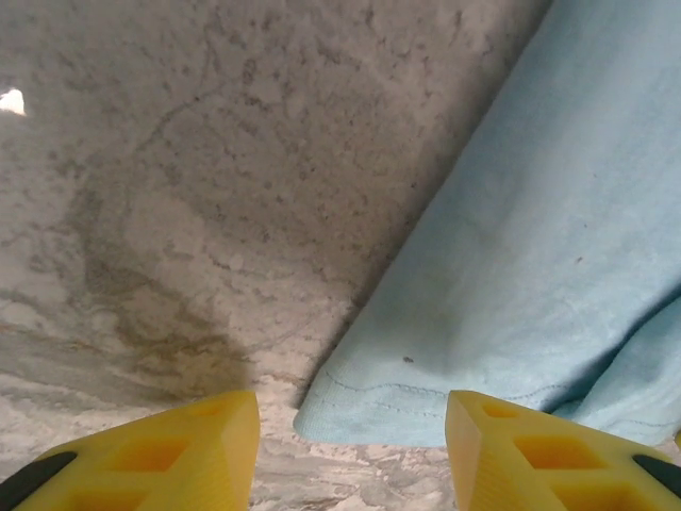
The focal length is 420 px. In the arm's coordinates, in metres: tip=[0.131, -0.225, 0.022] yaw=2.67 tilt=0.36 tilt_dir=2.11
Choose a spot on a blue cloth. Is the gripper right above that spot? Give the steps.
Blue cloth: at (528, 293)
Spot straight below the gripper: (339, 380)
Gap right in the picture: about 0.047 m
Gap up in the picture: about 0.016 m
Picture right, in the arm's axes = (cos(yaw), sin(yaw)) = (cos(2.67), sin(2.67)) = (-0.891, 0.454)
Picture up, in the arm's axes = (-sin(yaw), cos(yaw)) = (-0.454, -0.891)
Move = gap right * picture right + gap up * picture up = 0.047 * (-0.891, 0.454) + 0.016 * (-0.454, -0.891) = (-0.049, 0.007) m
New position = tip + move = (0.131, -0.225) + (-0.049, 0.007) = (0.082, -0.218) m
Distance to move = sqrt((-0.049)^2 + 0.007^2) = 0.049 m
Lined up (within 0.02 m)? 0.049 >= 0.02, so no
